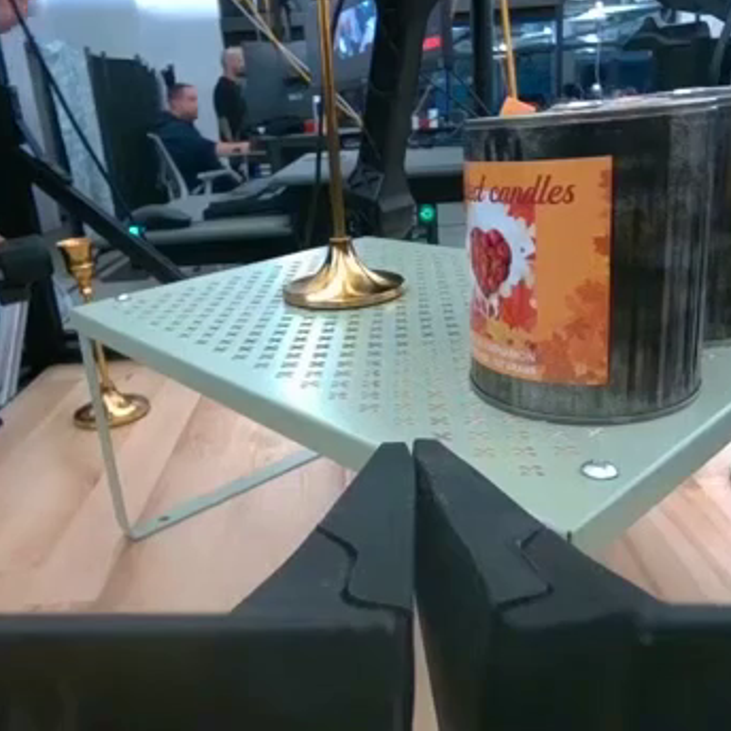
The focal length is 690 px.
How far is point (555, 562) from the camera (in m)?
0.07
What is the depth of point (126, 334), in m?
0.33
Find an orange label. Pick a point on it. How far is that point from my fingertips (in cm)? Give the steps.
Where the fingertips would meet: at (417, 473), depth ≈ 10.9 cm
Orange label: at (536, 200), depth ≈ 19.2 cm
Forward = object depth − fingertip depth = 19.2 − 10.9 = 8.3 cm
Right of the fingertips ≈ 4.1 cm
Down from the fingertips ≈ -6.1 cm
Distance = √(forward² + right² + down²) = √(8.3² + 4.1² + (-6.1)²) = 11.1 cm
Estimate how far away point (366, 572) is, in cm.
6.5
